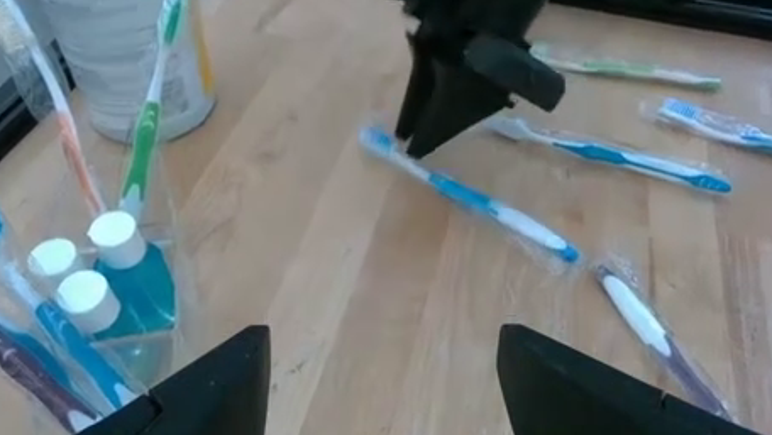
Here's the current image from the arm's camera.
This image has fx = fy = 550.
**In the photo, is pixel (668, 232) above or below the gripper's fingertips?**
above

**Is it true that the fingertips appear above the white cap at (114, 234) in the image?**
no

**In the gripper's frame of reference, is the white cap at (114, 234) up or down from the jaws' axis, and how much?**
0.029 m down

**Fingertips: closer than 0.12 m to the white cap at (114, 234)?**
no

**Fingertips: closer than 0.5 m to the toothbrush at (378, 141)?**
yes

